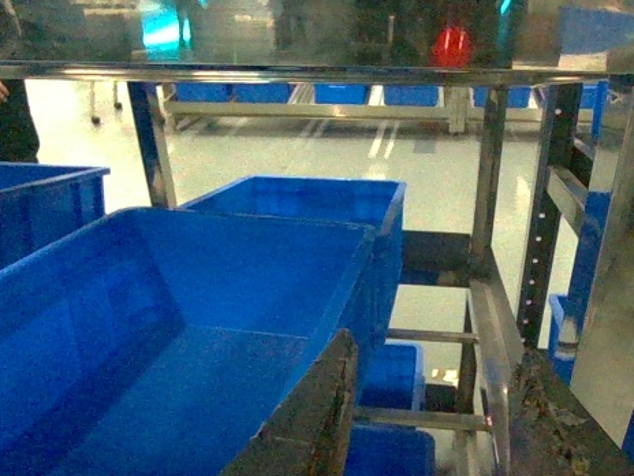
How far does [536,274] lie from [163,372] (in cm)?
66.6

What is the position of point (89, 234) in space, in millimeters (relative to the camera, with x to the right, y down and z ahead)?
(-251, -3, 636)

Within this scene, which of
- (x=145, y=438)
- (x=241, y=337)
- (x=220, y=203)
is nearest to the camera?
(x=145, y=438)

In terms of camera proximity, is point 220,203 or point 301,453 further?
point 220,203

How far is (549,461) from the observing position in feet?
0.238

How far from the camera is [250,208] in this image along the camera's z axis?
1.040m

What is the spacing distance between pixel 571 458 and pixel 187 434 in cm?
54.1

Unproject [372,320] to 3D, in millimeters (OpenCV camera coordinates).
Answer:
(63, 95, 623)

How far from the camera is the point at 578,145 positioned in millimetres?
835

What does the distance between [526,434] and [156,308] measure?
0.706m

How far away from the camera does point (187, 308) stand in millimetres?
741

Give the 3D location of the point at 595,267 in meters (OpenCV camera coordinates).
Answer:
(0.136, 0.014, 0.256)

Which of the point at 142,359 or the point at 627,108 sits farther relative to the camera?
the point at 142,359

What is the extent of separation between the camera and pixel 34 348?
557 mm

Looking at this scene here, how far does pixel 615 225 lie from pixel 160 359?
559 mm

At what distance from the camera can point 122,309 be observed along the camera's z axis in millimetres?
697

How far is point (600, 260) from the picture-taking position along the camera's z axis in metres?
0.251

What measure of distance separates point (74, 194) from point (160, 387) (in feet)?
2.138

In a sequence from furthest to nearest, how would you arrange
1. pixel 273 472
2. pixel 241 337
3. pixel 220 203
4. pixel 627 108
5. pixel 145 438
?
1. pixel 220 203
2. pixel 241 337
3. pixel 145 438
4. pixel 627 108
5. pixel 273 472

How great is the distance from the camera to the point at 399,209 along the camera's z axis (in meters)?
0.839

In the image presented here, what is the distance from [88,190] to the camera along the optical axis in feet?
3.874

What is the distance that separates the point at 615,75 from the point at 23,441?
577 millimetres

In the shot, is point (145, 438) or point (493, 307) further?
point (493, 307)
